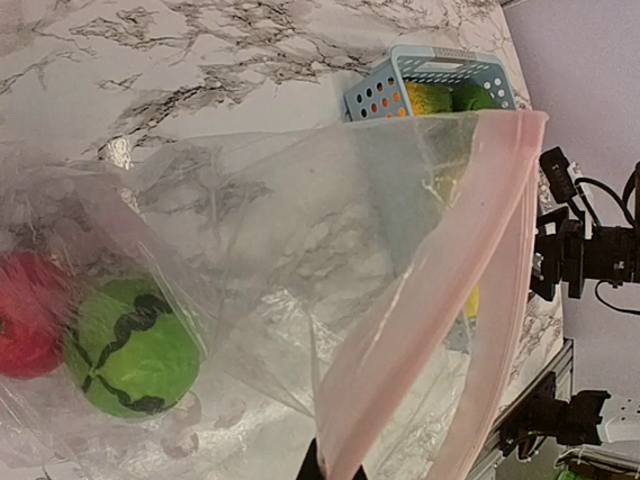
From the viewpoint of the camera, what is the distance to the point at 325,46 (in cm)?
35.4

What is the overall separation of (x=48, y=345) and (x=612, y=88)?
826mm

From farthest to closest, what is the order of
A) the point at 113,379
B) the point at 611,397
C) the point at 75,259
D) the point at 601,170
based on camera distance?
the point at 601,170
the point at 611,397
the point at 75,259
the point at 113,379

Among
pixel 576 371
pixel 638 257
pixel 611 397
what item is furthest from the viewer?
pixel 576 371

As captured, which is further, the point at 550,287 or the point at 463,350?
the point at 463,350

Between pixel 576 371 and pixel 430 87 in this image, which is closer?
pixel 430 87

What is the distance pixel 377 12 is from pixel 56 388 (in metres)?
0.492

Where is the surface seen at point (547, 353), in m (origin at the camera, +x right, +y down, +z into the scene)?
(0.420, 0.207, 0.594)

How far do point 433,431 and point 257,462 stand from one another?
0.763 ft

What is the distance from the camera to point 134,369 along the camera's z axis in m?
0.198

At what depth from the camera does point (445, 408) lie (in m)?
0.423

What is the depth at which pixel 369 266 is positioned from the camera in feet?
1.161

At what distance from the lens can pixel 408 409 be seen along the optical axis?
389 mm

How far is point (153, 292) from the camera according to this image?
241 mm

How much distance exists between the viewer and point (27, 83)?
20.8 cm

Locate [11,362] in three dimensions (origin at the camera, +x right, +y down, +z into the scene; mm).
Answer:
(-195, 75, 177)

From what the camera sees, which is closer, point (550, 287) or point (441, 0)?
point (550, 287)

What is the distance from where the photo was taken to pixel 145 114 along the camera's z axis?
26.0cm

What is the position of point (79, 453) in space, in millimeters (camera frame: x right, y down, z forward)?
(-181, 156, 212)

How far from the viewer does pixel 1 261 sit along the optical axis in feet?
0.642

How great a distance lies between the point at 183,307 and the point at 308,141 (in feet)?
0.589

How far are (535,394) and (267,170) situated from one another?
58.1 cm

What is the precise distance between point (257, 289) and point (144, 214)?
108 mm
